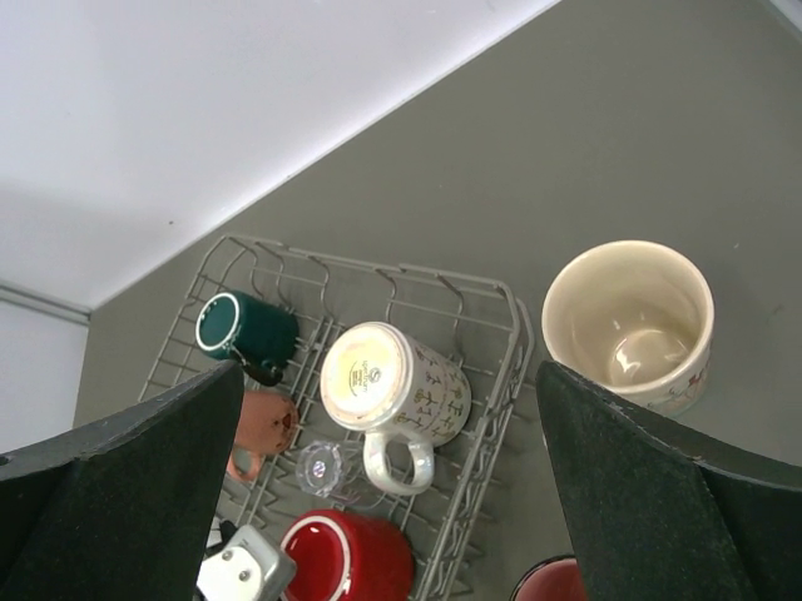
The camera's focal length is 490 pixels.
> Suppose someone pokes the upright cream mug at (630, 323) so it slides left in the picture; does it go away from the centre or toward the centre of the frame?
toward the centre
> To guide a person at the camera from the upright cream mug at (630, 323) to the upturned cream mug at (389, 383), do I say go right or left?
left
